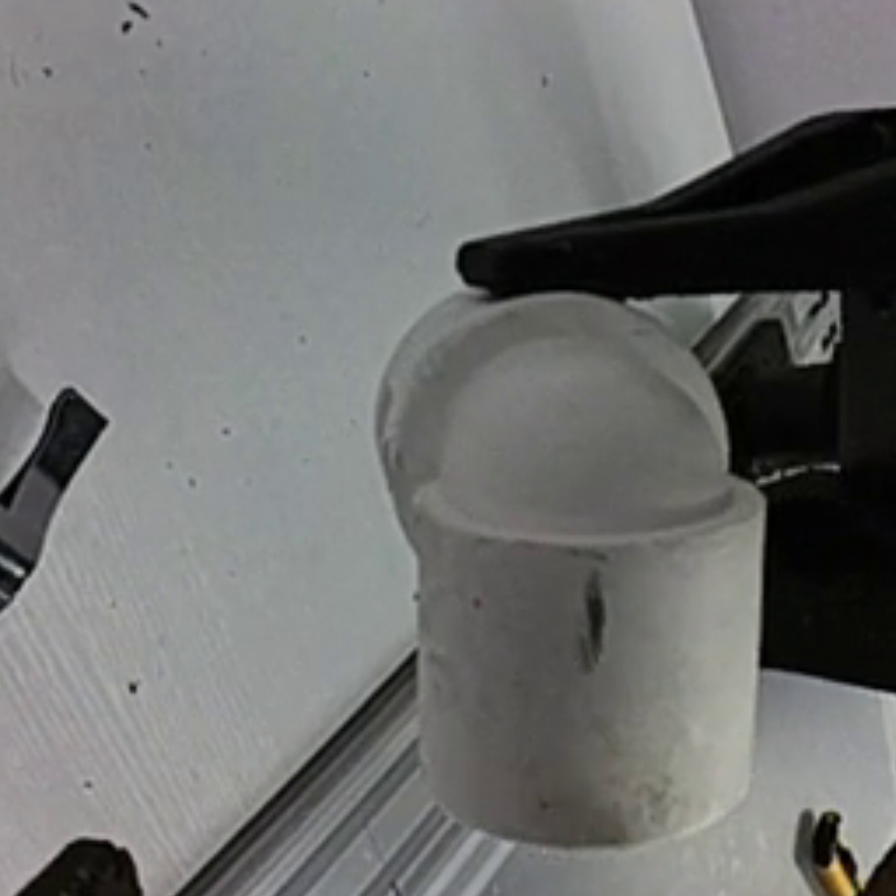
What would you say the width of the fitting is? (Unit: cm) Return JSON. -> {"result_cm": 3.1}
